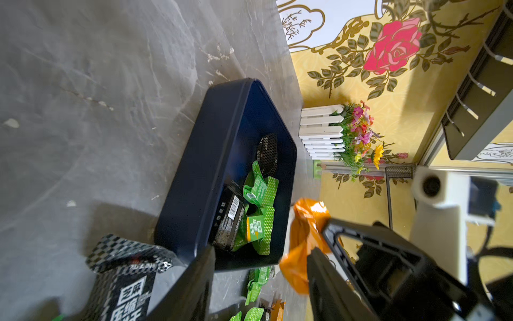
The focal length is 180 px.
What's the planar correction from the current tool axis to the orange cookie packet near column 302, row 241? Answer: 4.3 centimeters right / 5.9 centimeters down
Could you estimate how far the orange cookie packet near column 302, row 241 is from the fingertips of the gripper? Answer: 9.2 centimeters
